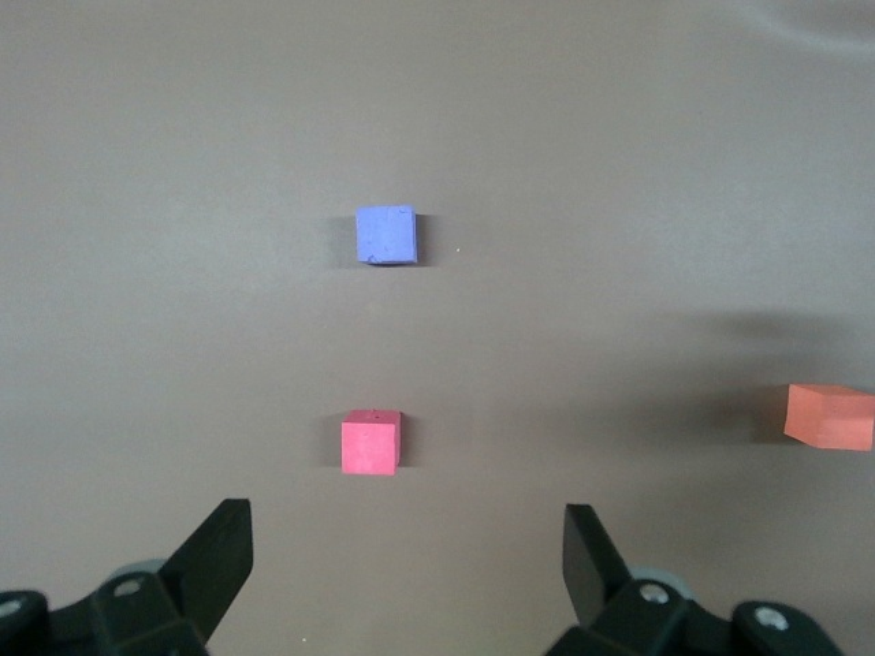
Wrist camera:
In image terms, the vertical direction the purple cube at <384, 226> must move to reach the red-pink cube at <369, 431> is down.
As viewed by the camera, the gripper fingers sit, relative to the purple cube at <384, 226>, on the right.
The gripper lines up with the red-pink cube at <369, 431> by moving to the left.
